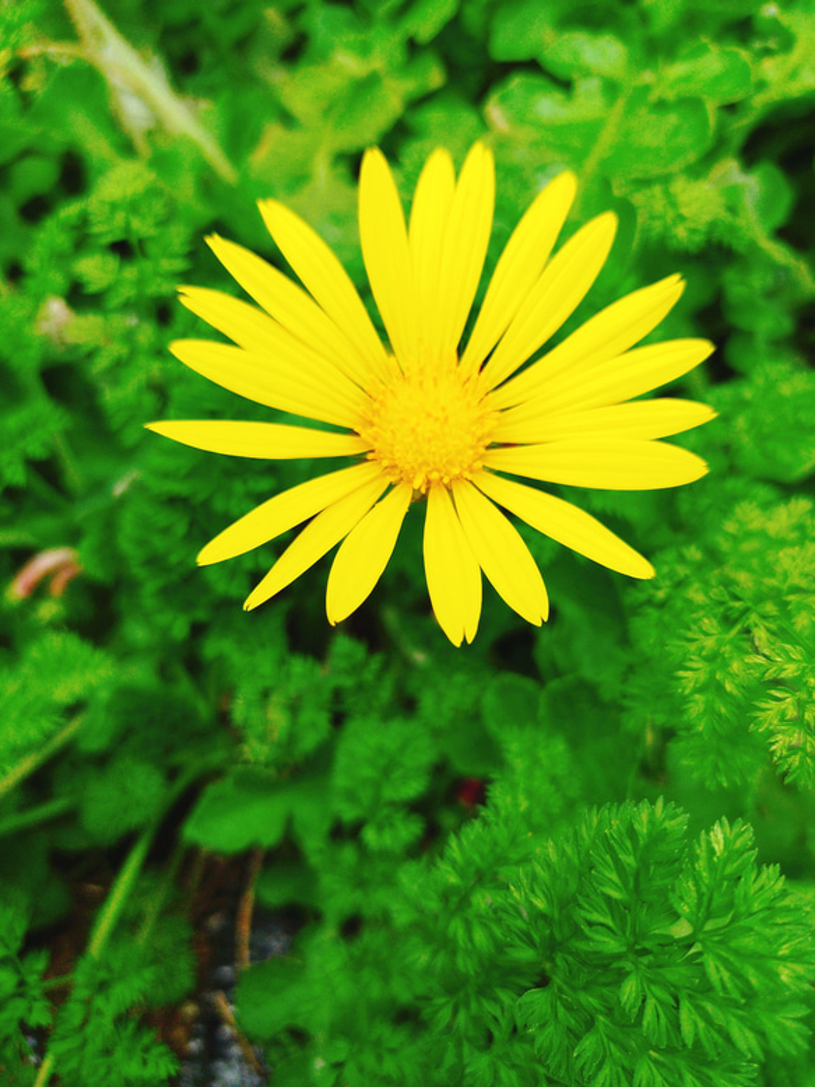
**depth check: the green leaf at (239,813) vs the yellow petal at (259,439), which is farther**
The green leaf, it's more distant.

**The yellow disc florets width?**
I'd put it at 1.3 cm.

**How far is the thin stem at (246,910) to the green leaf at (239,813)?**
It's about 1.7 cm.

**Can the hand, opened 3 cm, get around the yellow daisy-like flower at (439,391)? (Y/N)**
N

